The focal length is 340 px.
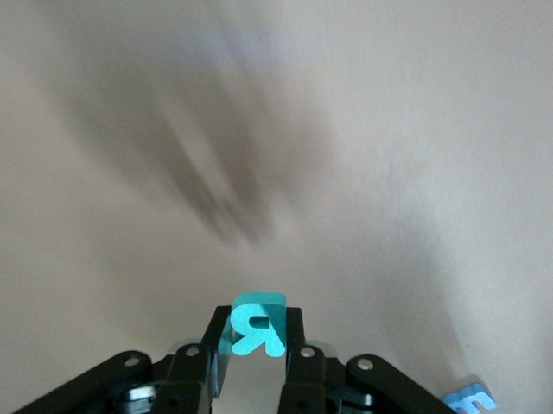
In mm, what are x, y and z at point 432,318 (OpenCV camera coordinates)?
(108, 76, 235)

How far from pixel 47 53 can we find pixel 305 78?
0.133 metres

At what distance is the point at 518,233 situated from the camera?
0.199 meters

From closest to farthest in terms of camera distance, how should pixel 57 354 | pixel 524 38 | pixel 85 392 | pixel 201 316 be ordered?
1. pixel 85 392
2. pixel 524 38
3. pixel 201 316
4. pixel 57 354

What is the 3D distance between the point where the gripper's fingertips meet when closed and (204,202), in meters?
0.086

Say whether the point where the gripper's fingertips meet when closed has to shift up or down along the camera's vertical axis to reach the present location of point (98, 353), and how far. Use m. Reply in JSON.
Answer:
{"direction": "down", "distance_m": 0.058}

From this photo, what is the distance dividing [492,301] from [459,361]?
0.062 meters

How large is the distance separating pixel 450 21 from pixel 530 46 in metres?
0.039

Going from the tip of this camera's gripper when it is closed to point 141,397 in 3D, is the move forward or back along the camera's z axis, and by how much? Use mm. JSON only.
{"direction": "back", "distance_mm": 59}

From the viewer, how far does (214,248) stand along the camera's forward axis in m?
0.219

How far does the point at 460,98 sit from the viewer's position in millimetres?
166

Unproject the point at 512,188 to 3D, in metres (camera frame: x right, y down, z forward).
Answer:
(0.131, -0.013, 0.186)

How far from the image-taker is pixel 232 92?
0.567 feet

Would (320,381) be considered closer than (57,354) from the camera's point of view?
Yes

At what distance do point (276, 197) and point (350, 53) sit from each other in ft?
0.284

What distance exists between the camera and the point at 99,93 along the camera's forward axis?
178 mm

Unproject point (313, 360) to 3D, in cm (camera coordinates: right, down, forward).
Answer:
(1.2, 5.1, 11.3)

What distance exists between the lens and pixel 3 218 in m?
0.220

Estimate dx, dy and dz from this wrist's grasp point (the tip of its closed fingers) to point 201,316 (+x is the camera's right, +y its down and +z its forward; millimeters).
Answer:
(-48, 17, 85)

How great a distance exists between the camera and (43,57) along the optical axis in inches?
6.72

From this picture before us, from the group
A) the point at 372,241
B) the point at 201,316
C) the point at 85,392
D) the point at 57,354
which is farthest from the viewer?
the point at 57,354

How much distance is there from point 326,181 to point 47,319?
0.245 metres

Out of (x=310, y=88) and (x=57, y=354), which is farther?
(x=57, y=354)

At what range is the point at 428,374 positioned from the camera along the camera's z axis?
263 millimetres

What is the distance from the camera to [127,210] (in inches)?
8.28

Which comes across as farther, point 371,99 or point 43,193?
point 43,193

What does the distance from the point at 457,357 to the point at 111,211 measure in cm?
26.8
